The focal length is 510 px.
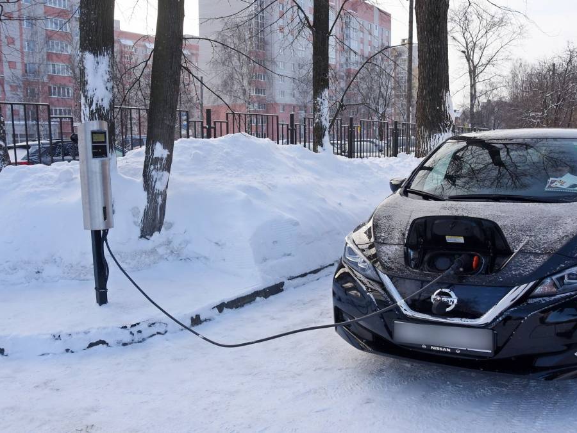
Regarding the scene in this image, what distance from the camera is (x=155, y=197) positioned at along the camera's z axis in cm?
591

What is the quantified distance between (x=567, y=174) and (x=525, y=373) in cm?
192

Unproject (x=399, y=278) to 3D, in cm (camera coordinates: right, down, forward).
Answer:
(68, 38, 309)

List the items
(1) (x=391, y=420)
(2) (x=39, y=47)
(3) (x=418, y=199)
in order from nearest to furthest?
1. (1) (x=391, y=420)
2. (3) (x=418, y=199)
3. (2) (x=39, y=47)

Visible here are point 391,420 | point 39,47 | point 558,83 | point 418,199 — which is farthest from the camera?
point 39,47

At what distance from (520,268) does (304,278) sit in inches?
137

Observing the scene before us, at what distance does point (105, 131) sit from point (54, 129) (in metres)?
31.1

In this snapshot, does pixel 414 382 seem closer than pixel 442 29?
Yes

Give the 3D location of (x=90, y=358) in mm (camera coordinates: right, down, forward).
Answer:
(-1505, 1086, 3983)

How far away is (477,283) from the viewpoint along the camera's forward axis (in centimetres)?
284

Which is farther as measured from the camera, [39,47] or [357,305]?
[39,47]

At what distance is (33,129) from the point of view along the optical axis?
35.6 metres

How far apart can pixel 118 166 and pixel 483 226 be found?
5473mm

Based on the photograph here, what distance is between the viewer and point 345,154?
16.6m

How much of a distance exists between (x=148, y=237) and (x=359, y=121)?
11407mm

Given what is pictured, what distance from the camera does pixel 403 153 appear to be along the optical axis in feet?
61.1

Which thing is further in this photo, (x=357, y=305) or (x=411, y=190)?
(x=411, y=190)

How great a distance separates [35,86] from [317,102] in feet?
148

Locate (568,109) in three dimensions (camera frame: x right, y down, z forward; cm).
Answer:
(2120, -812, 3786)

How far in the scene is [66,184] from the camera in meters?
6.52

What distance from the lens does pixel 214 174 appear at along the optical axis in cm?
728

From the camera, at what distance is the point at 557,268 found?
2786 mm

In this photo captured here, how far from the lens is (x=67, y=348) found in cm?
409
